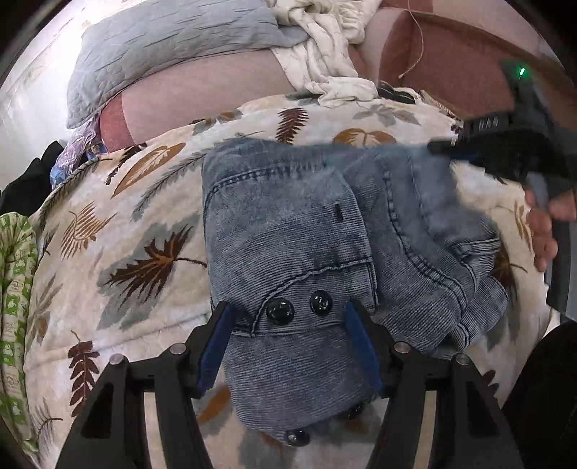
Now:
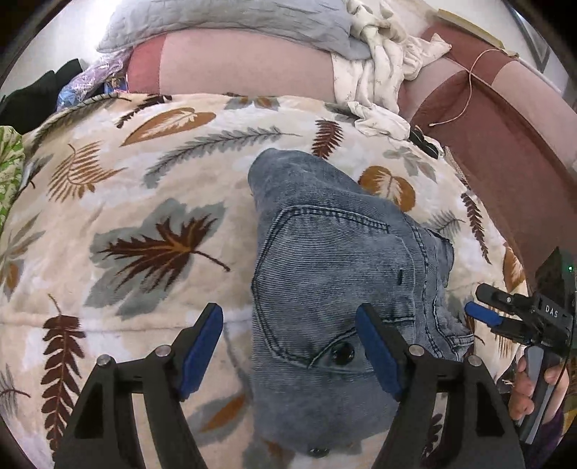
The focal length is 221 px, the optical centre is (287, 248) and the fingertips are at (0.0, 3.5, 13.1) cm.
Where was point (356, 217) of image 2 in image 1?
[278, 168]
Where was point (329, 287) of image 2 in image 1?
[248, 245]
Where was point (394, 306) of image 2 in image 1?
[338, 249]
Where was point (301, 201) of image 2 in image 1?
[219, 178]
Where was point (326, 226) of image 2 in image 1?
[242, 190]
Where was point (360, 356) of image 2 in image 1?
[305, 312]
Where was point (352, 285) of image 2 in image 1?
[275, 236]
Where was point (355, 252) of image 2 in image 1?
[278, 202]
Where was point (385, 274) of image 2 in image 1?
[316, 214]
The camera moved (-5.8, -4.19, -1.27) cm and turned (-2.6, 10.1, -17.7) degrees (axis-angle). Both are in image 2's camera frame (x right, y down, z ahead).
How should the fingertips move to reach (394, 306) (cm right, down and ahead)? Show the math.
In image 1: (338, 249)
Lens distortion: too large to triangulate
Depth by eye ≈ 14.1 cm
Right of the camera ≈ 7.7 cm
Down from the camera ≈ 4.1 cm
Offset = (right, down, depth) − fingertips = (7.7, 4.1, 14.1) − (0.0, 3.5, 13.1) = (7.7, 0.6, 1.0) cm
Between the fingers? no
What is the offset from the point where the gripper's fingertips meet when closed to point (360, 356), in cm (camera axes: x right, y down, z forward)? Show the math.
In image 1: (305, 312)
Lens distortion: too large to triangulate
Depth by eye ≈ 11.9 cm
Right of the camera ≈ 4.5 cm
Down from the camera ≈ 6.7 cm
Offset = (right, down, depth) − fingertips = (4.5, 6.7, 11.9) − (0.0, 3.5, 13.1) = (4.5, 3.2, -1.2) cm
Between the fingers? no
